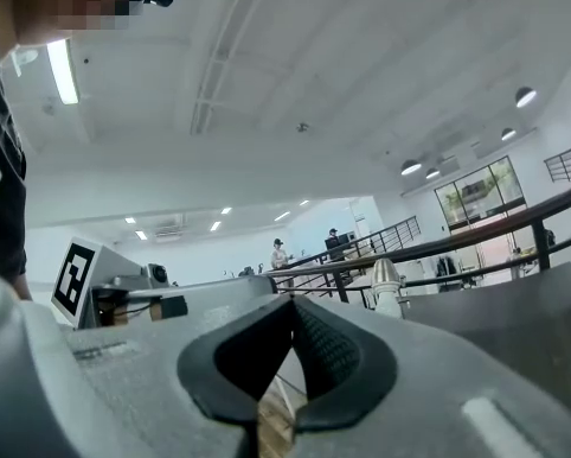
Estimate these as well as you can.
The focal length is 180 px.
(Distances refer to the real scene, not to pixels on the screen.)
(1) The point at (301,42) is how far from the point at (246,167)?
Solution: 2.13 metres
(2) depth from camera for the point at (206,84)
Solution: 1.68 metres
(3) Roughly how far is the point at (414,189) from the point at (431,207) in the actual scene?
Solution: 1.09 metres
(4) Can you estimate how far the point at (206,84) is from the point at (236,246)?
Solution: 5.21 metres
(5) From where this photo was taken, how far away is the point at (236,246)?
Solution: 6.26 metres
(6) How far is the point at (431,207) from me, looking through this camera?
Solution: 6.08 metres
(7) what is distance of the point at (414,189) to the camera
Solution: 6.26 metres
